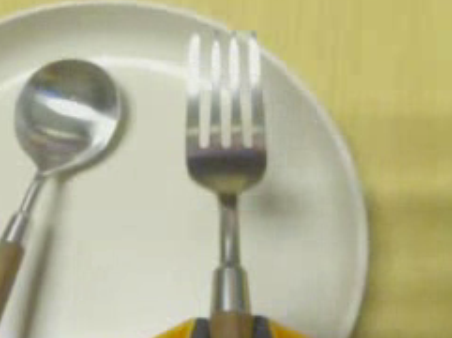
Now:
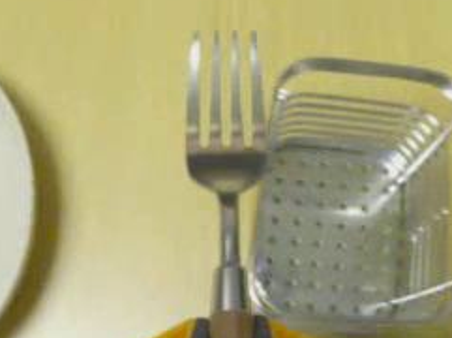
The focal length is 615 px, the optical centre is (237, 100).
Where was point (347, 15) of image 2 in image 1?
out of view
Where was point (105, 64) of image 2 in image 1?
[393, 67]
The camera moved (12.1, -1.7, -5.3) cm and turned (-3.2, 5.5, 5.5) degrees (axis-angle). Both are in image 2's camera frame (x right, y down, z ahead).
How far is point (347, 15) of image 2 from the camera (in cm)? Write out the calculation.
Same point in image 1: out of view, so can't triangulate
Depth by eye ≈ 36.9 cm
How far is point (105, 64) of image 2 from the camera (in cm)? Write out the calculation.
Same point in image 1: (393, 67)
Lens distortion: too large to triangulate
Depth by eye ≈ 35.1 cm
